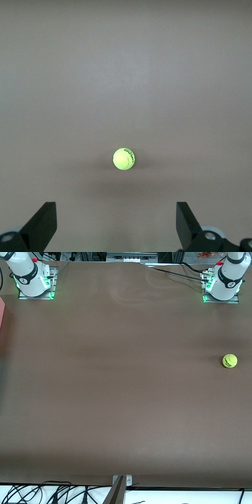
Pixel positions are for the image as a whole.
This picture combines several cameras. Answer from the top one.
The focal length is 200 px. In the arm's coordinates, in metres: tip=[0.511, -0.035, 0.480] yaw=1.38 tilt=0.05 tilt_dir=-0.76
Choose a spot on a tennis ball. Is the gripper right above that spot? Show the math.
Tennis ball: at (123, 158)
Going straight down, the gripper lands at: (130, 128)
Offset right in the picture ≈ -0.021 m
Offset up in the picture ≈ -0.081 m
Picture right, in the arm's axes = (cos(yaw), sin(yaw)) = (cos(1.38), sin(1.38)) = (0.190, 0.982)
Picture up, in the arm's axes = (-sin(yaw), cos(yaw)) = (-0.982, 0.190)
Move = offset right * picture right + offset up * picture up = -0.021 * (0.190, 0.982) + (-0.081) * (-0.982, 0.190) = (0.076, -0.036) m
Goal = tip + move = (0.511, -0.035) + (0.076, -0.036) = (0.587, -0.071) m
Length of the move = sqrt(0.076^2 + (-0.036)^2) = 0.084 m
Lined up (within 0.02 m)? 0.084 >= 0.02, so no
